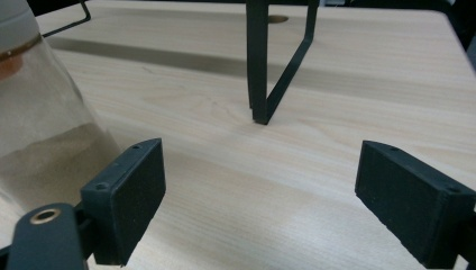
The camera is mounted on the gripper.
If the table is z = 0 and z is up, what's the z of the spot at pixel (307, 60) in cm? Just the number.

0.0

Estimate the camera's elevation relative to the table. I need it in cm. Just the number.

7.5

